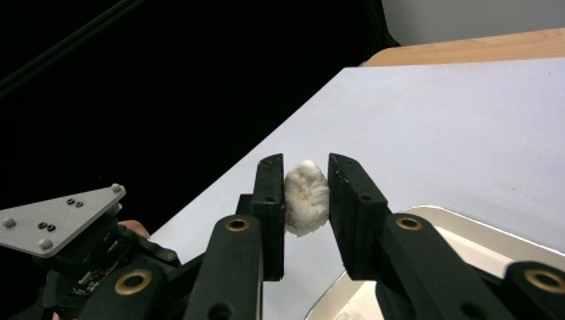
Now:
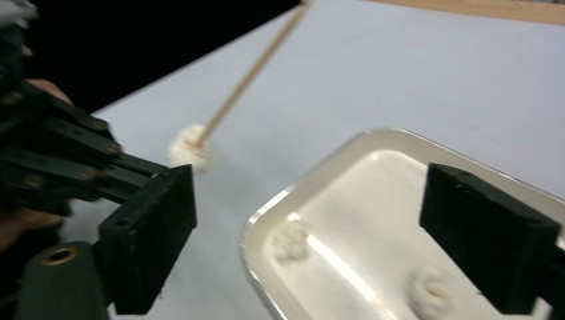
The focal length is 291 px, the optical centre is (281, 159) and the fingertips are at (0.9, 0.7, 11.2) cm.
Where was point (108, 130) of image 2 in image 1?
[177, 258]
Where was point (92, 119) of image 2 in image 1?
[166, 249]
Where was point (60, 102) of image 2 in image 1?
[142, 239]
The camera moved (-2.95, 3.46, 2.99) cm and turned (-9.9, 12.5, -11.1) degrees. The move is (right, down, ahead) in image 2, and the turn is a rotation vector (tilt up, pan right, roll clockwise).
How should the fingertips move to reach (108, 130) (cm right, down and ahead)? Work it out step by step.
Same point in image 1: (177, 258)
Lens distortion: small
Corrected for the turn = (177, 258) rotated by (9.9, -12.5, 11.1) degrees = (90, 183)
Shift in y = 183 − 130 = 53 px
Pixels from centre = 183 − 159 = 24 px
Depth = (focal length × move down − pixels from centre × move ahead) ÷ shift = (291 × 3.46 − 24 × 2.99) ÷ 53 = (1006.86 − 71.76) ÷ 53 = 935.1 ÷ 53 = 17.6 cm
Right of the camera ≈ -10.6 cm
Down from the camera ≈ -1.8 cm
Offset = (right, down, depth) − fingertips = (-10.6, -1.8, 17.6) − (0.9, 0.7, 11.2) = (-11.5, -2.5, 6.4) cm
Would closing now pinch that exact spot? no
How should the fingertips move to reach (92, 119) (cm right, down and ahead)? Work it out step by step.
Same point in image 1: (166, 249)
Lens distortion: small
Corrected for the turn = (166, 249) rotated by (9.9, -12.5, 11.1) degrees = (78, 172)
Shift in y = 172 − 119 = 53 px
Pixels from centre = 172 − 159 = 13 px
Depth = (focal length × move down − pixels from centre × move ahead) ÷ shift = (291 × 3.46 − 13 × 2.99) ÷ 53 = (1006.86 − 38.87) ÷ 53 = 967.99 ÷ 53 = 18.3 cm
Right of the camera = (x − centre x) × depth ÷ focal length = (92 − 281) × 18.3 ÷ 291 = -11.9 cm
Down from the camera = (y − centre y) × depth ÷ focal length = (119 − 159) × 18.3 ÷ 291 = -2.5 cm
Offset = (right, down, depth) − fingertips = (-11.9, -2.5, 18.3) − (0.9, 0.7, 11.2) = (-12.8, -3.2, 7.1) cm
Would closing now pinch that exact spot? no
